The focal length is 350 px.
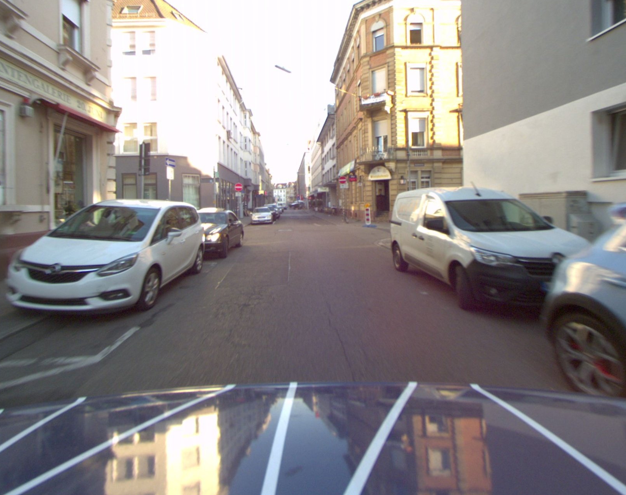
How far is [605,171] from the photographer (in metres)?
6.94

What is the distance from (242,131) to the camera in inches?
1733

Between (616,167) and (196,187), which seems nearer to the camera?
(616,167)

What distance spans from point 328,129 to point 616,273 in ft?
167

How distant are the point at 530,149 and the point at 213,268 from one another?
841 cm

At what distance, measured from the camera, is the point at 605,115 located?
6593 mm

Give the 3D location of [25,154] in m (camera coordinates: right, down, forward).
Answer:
(-6.50, -2.07, 7.41)

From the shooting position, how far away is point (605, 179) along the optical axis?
22.9 feet

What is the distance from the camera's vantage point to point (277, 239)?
51.8 feet

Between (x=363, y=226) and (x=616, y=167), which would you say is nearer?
(x=616, y=167)

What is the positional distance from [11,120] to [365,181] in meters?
22.8

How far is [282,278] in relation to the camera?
307 inches

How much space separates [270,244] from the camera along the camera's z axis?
1428 cm

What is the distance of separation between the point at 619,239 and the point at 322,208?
59.6 meters

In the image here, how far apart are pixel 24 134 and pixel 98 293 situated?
564 centimetres

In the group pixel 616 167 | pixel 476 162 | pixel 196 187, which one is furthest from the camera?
pixel 196 187

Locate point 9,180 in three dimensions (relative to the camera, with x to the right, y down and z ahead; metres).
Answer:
(-6.44, -1.39, 7.00)

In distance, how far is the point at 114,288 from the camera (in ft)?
15.0

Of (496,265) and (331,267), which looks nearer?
(496,265)

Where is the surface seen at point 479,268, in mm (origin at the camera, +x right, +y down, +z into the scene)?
(2088, 245, 4649)

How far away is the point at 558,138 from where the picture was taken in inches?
302

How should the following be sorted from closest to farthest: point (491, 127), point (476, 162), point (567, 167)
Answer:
point (567, 167) < point (491, 127) < point (476, 162)

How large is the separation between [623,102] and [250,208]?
53.9 m
